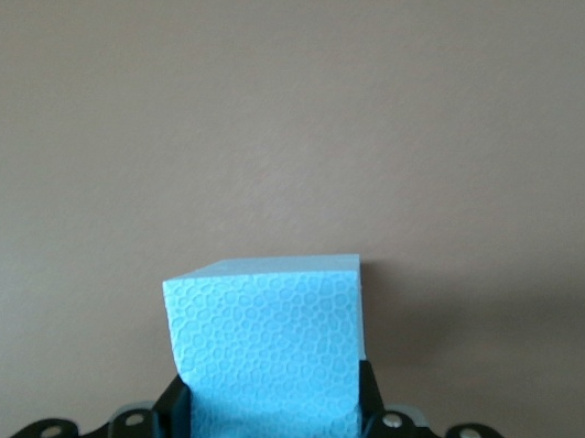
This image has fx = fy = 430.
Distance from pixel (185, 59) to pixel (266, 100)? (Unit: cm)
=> 5.4 centimeters.
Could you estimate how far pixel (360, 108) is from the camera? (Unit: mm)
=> 217 millimeters.
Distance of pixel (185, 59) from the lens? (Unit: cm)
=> 24.1 centimeters.
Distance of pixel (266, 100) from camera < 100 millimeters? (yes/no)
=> No.
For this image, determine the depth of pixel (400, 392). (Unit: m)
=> 0.203 meters.
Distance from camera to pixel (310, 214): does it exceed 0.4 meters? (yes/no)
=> No.
